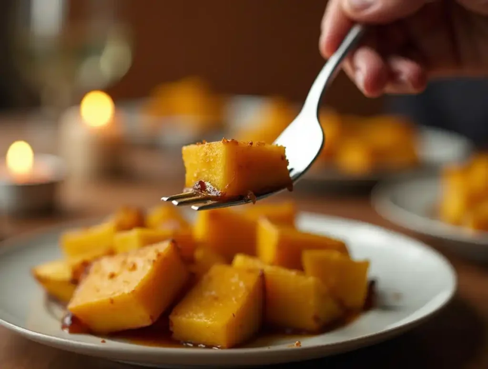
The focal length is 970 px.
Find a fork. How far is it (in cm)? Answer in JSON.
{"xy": [292, 135], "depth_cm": 48.1}
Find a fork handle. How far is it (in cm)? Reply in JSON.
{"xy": [332, 68], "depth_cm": 49.4}
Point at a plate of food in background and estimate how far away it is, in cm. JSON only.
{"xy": [353, 143], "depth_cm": 73.4}
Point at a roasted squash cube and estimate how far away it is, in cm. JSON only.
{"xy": [129, 288], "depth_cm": 42.2}
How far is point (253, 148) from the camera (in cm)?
42.9
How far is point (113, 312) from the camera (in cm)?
42.2
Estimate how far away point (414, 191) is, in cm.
63.9
